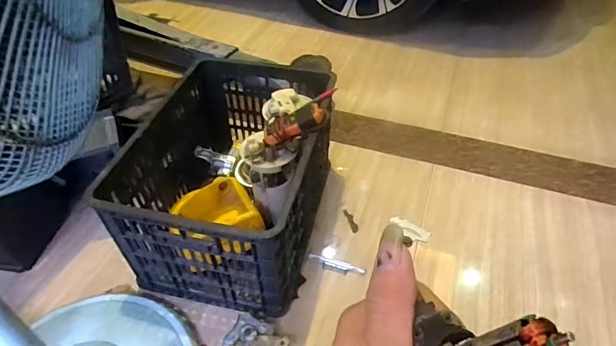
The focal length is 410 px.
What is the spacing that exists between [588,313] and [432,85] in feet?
2.637

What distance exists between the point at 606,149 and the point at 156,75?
4.662ft

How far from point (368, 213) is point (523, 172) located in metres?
0.436

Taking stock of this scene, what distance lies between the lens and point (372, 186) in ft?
3.449

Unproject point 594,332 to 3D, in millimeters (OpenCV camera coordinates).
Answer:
(538, 299, 774)

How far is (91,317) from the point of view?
758 mm

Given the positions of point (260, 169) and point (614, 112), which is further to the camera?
point (614, 112)

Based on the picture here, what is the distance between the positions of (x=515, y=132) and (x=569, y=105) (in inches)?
8.69

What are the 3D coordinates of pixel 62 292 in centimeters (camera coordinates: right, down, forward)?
(-49.5, 24.2, 83.4)

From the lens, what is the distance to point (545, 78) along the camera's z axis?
1.346 meters

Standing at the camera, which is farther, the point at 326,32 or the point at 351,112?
the point at 326,32

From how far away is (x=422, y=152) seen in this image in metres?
1.131

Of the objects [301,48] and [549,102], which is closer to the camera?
[549,102]

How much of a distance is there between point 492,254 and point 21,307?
3.229 feet

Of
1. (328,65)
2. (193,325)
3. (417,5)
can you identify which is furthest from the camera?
(417,5)

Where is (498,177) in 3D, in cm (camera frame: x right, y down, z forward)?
(49.6, 1.2, 107.6)

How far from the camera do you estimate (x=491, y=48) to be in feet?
4.962

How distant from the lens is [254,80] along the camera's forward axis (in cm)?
99.4

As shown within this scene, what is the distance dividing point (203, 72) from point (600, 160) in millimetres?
1056

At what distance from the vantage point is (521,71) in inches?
54.52

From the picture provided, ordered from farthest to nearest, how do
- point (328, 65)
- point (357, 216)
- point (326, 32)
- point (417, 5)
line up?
point (326, 32) → point (417, 5) → point (328, 65) → point (357, 216)

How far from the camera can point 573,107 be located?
4.053 feet

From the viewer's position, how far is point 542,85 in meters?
1.323
